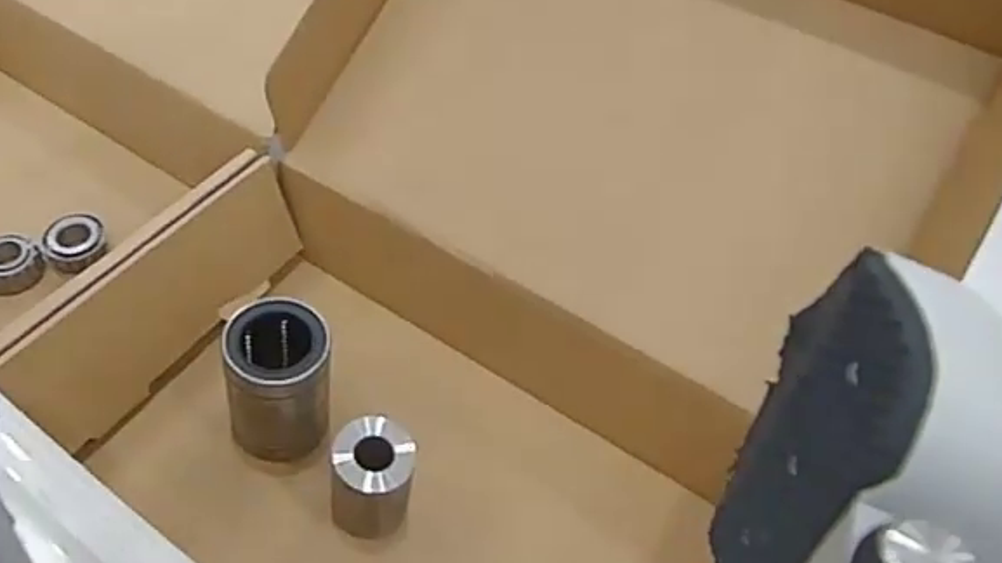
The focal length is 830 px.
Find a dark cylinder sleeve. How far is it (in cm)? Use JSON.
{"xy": [276, 381], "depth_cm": 36.9}
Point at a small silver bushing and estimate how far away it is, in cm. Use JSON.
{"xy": [377, 482], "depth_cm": 35.8}
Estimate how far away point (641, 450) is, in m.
0.42
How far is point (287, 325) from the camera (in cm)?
40.2
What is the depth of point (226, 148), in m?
0.51
